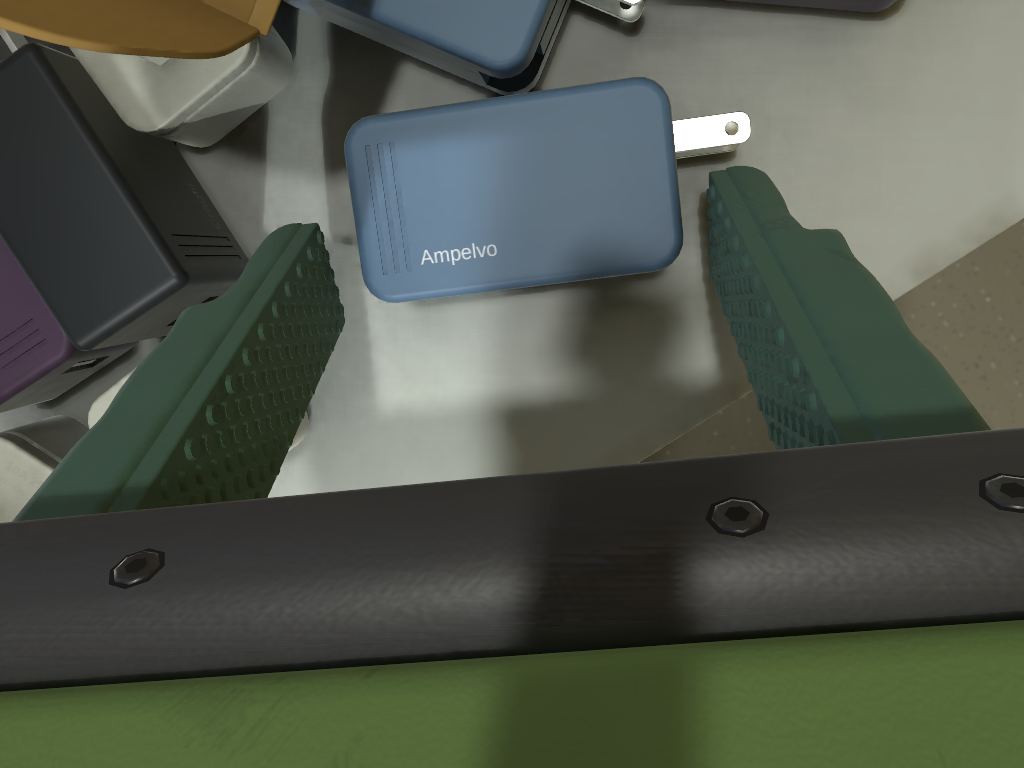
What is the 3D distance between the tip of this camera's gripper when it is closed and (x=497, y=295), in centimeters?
2.5

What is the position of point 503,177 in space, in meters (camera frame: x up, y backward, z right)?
(0.041, -0.173, -0.002)

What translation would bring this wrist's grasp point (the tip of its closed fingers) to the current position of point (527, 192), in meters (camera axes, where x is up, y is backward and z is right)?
(0.010, 0.011, 0.002)

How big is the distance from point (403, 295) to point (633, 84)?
0.06 meters

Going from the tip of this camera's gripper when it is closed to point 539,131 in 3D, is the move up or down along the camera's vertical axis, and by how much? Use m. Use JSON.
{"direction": "up", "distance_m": 0.021}

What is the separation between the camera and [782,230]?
5.52 inches

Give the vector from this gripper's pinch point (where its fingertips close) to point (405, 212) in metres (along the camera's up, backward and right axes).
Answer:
(0.006, 0.008, -0.023)

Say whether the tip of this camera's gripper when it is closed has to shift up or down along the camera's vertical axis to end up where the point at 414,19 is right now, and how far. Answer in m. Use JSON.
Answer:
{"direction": "up", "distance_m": 0.043}

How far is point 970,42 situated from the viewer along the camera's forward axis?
0.19 m

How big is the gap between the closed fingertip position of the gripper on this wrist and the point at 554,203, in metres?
0.01

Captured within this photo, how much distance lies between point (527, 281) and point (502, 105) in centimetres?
3.5

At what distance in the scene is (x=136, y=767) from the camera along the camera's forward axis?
5.6 centimetres

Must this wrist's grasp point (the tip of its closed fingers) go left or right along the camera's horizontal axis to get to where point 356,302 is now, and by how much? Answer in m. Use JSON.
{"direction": "left", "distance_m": 0.039}

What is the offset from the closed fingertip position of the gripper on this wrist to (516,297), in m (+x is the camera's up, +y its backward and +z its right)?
(-0.008, -0.023, 0.000)

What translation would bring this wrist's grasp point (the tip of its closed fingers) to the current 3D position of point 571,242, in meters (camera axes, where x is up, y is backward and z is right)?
(0.000, 0.010, 0.011)

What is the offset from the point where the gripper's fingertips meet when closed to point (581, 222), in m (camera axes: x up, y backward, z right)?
(0.004, 0.011, 0.013)

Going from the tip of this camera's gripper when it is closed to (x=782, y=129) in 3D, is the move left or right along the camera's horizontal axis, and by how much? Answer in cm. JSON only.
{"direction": "right", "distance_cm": 6.0}

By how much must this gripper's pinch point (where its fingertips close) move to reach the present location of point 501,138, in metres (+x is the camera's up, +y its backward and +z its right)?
(0.020, 0.012, -0.003)

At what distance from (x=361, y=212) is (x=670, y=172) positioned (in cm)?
6.2

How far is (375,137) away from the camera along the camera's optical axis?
0.17m
